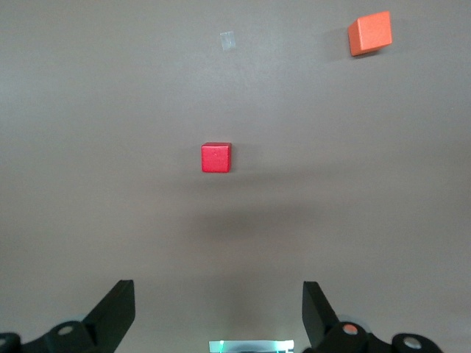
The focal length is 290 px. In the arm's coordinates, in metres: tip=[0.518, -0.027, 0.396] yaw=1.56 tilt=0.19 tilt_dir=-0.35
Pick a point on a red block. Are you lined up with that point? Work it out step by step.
Red block: pixel (216, 157)
Spot straight below the gripper: (245, 157)
Offset right in the image ≈ -0.049 m
Offset up in the image ≈ 0.008 m
Image right, in the arm's axes = (cos(yaw), sin(yaw)) = (cos(1.56), sin(1.56)) = (0.011, 1.000)
Image up, in the arm's axes = (-sin(yaw), cos(yaw)) = (-1.000, 0.011)
Move = offset right × image right + offset up × image up = -0.049 × (0.011, 1.000) + 0.008 × (-1.000, 0.011) = (-0.009, -0.049) m
Target = tip + move = (0.518, -0.027) + (-0.009, -0.049) = (0.509, -0.076) m
Length of the move = √((-0.009)² + (-0.049)²) = 0.050 m
Lined up (within 0.02 m)? 0.050 ≥ 0.02, so no
